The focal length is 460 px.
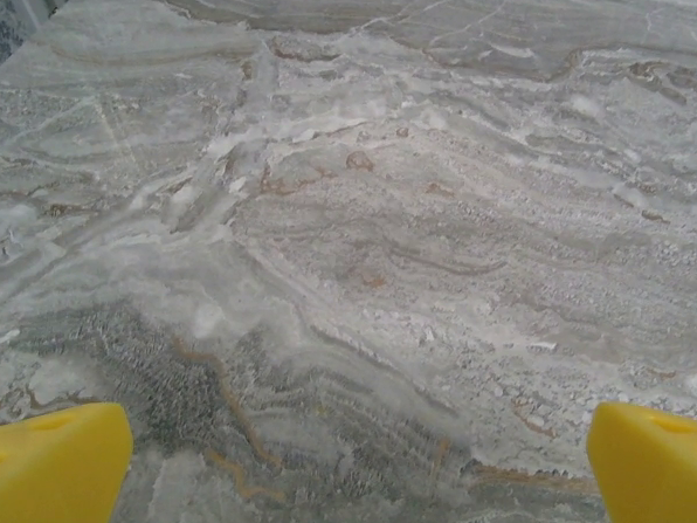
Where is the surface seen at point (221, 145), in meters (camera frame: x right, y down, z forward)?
(-0.067, -0.061, 0.241)

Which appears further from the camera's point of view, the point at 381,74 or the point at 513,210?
the point at 381,74

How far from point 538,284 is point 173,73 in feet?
0.82

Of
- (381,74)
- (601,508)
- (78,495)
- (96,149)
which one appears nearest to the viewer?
(78,495)

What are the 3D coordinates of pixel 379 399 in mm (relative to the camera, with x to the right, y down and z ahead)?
(10, 46, 154)

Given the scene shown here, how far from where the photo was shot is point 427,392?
156 mm

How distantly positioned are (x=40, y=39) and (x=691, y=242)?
0.41 m

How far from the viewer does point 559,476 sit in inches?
5.44

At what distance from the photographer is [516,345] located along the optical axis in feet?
0.55

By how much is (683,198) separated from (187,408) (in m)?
0.23

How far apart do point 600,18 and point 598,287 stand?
10.30 inches

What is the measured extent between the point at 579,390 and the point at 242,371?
116mm

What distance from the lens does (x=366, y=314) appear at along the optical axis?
175 mm

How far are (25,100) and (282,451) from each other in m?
0.27

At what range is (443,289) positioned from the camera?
0.18 m

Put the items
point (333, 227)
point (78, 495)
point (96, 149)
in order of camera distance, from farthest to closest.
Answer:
point (96, 149) > point (333, 227) > point (78, 495)

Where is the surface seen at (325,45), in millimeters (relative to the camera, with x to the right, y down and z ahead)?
(-16, -148, 311)

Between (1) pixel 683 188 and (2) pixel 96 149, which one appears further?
(2) pixel 96 149

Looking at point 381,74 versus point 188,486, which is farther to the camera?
point 381,74

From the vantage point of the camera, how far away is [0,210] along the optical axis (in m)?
0.21

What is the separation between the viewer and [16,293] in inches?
7.18

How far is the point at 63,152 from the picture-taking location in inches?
9.40

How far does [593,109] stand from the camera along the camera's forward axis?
0.26 m
